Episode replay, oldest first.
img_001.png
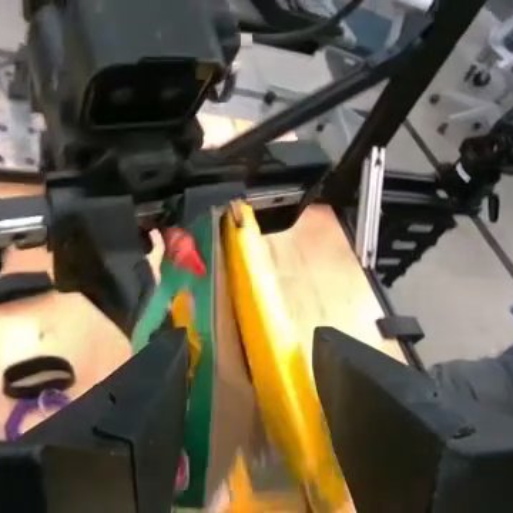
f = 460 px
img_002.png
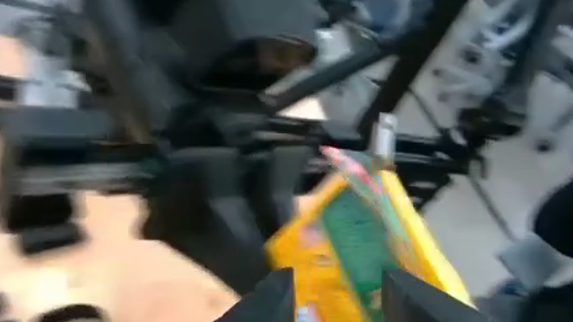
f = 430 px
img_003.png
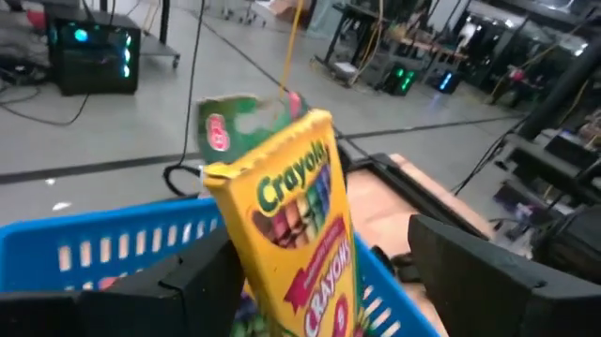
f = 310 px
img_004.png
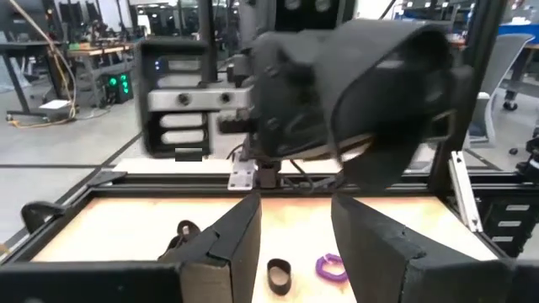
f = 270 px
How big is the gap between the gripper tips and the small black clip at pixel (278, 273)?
31.6 centimeters
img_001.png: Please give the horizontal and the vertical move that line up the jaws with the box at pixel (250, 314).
0.1 centimeters left / 0.6 centimeters up
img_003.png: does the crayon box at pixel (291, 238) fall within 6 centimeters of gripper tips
yes
